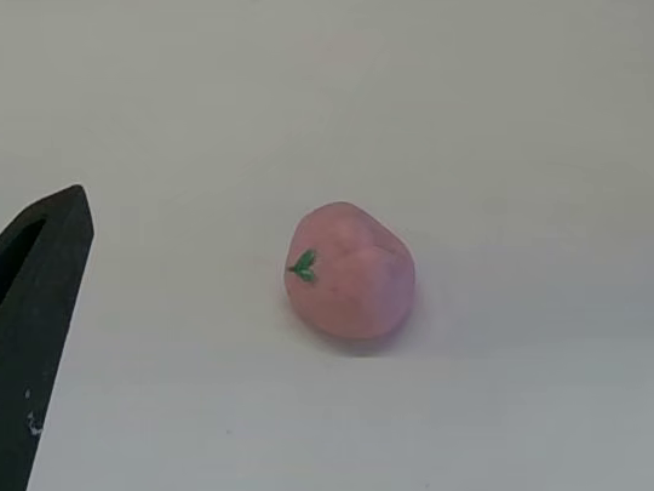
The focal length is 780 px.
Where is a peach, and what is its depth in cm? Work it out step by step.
Position in the image: (350, 272)
Edge pixels: (289, 248), (413, 303)
Apparent size = √((413 − 289)² + (303 − 248)²) = 136 px
Real size ≈ 5.6 cm
Depth = focal length × real size / apparent size = 780 × 5.6 / 136 = 32.1 cm
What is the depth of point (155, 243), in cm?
39.4
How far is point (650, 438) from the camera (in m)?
0.30
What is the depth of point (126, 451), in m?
0.30
